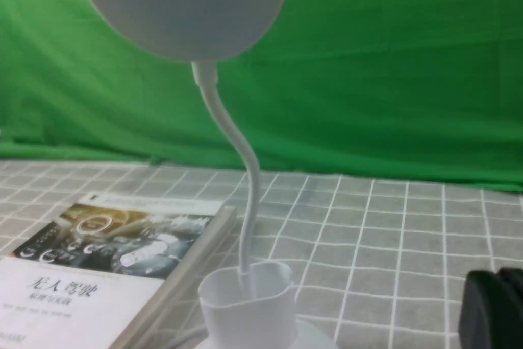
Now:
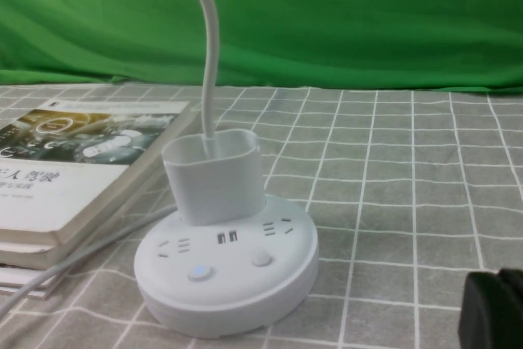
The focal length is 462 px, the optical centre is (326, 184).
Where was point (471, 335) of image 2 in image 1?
on the gripper
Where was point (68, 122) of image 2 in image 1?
[107, 220]
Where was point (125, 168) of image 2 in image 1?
[161, 283]
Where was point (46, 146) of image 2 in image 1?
[85, 251]
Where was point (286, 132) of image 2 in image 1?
[317, 231]
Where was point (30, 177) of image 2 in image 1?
[70, 289]
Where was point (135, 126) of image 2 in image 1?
[172, 229]
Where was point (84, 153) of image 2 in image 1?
[122, 261]
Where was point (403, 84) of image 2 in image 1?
[434, 177]
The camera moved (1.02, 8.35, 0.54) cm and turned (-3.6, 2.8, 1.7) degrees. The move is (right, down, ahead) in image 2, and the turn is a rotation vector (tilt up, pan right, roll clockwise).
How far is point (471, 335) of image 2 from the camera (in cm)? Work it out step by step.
Same point in image 1: it moves with the camera, so can't triangulate
Depth ≈ 8.8 cm
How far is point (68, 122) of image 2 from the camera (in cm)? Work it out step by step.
Same point in image 1: (107, 220)
Lens distortion: small
Without the rotation = (107, 220) rotated by (3.6, -2.8, -1.7) degrees = (80, 198)
Parallax in y = 198 - 122 = 76 px
Pixels from centre = 198 - 184 = 14 px
Depth = (focal length · move down - pixels from centre · move ahead) / parallax = (462 · 8.35 - 14 · 0.54) / 76 = (3857.7 - 7.56) / 76 = 3850.14 / 76 = 50.7 cm
